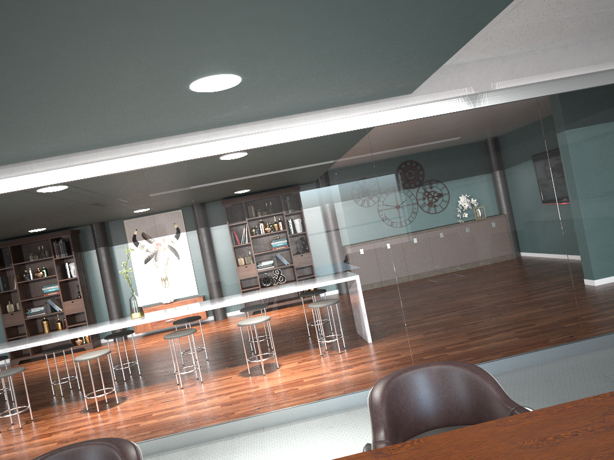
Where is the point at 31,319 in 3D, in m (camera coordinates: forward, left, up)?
(8.80, 4.56, -1.48)

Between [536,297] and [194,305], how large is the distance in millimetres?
2415

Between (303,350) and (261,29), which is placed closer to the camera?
(261,29)

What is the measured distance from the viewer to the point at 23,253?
898cm

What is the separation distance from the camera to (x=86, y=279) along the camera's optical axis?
29.6ft

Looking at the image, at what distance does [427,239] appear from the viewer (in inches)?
147

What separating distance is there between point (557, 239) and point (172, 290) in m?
2.74

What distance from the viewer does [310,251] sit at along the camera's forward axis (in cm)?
366

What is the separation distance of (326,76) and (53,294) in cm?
741

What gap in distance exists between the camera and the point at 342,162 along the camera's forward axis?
369 cm

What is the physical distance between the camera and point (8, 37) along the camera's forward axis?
1.64m

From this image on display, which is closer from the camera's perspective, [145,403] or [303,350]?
[303,350]

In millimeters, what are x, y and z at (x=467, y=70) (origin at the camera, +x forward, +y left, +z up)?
(3691, -1118, 1105)

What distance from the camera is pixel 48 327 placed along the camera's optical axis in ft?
28.7

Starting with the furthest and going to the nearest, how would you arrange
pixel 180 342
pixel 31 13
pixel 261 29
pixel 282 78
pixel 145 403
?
pixel 145 403, pixel 180 342, pixel 282 78, pixel 261 29, pixel 31 13

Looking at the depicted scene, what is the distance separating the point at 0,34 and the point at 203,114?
1486 millimetres

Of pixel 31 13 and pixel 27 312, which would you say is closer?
pixel 31 13

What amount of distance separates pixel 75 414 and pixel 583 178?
4.74m

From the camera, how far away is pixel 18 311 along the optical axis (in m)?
8.54

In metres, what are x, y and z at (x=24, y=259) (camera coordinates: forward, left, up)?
(8.98, 4.77, -0.50)

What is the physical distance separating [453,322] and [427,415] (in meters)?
2.17

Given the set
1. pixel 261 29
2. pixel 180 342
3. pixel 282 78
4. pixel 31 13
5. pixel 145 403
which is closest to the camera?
pixel 31 13

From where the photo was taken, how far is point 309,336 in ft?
12.0
